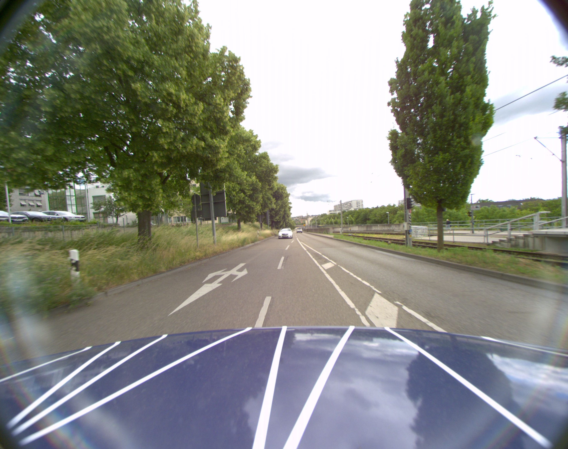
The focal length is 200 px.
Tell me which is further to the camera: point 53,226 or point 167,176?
point 53,226

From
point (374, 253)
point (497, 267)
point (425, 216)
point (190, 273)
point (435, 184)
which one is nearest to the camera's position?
point (497, 267)

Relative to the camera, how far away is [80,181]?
636 centimetres

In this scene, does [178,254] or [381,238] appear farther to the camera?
[381,238]

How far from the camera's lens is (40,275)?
415 centimetres

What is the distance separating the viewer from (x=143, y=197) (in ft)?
21.5

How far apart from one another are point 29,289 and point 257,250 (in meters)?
11.1

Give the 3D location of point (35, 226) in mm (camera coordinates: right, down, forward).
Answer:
(-21014, 4, 16765)

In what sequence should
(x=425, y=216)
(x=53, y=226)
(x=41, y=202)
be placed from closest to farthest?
(x=53, y=226) < (x=425, y=216) < (x=41, y=202)

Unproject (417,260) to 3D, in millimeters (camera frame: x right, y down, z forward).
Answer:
(5443, 1384, 8229)

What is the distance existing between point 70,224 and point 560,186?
41673mm

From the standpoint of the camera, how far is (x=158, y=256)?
7.94 meters

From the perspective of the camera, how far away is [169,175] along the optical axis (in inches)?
275

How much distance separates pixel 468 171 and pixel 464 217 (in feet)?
121

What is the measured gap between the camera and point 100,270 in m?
5.32

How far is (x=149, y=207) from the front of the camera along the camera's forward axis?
6.71m

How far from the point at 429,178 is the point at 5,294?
1216 centimetres

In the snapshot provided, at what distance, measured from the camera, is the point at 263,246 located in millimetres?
17187

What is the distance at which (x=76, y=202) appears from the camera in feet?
145

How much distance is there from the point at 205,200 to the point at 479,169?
14986 mm

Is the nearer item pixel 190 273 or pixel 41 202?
pixel 190 273

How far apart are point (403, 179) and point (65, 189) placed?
1300 cm

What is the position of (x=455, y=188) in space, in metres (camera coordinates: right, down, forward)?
(6.92, -1.56, 8.11)
